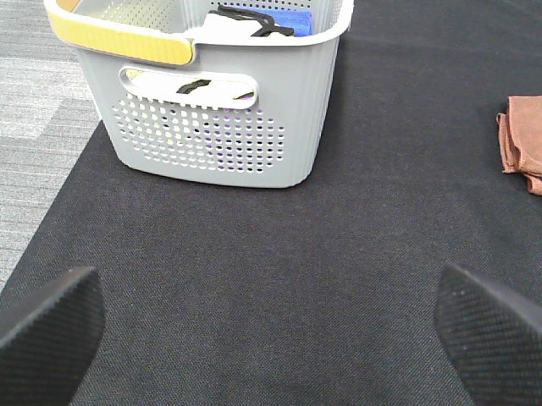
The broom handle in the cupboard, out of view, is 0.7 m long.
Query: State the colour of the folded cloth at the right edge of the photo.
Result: Reddish brown
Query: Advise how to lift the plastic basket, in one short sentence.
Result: Hold it securely by its handles or rim and keep it level so that nothing spills out.
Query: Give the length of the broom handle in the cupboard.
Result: 0.7 m
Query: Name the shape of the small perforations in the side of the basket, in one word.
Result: Round
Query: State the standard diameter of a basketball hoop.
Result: About 45.7 cm (18 inches)
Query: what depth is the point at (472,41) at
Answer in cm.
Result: 67
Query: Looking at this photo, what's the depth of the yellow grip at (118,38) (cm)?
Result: 32
